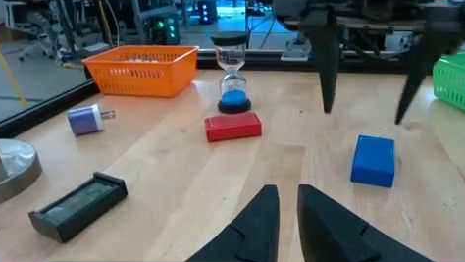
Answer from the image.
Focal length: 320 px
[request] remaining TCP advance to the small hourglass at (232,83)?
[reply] 319 millimeters forward.
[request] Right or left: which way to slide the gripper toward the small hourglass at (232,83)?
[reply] For the small hourglass at (232,83), it's left.
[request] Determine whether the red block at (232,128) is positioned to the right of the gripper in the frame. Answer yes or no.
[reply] No.
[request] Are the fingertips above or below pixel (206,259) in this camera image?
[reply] The fingertips appear above pixel (206,259) in the camera image.
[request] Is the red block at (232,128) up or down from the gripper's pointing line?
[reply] You'd move down.
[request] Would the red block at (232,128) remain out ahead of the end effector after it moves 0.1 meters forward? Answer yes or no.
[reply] Yes.
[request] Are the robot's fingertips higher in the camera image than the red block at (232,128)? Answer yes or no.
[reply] No.
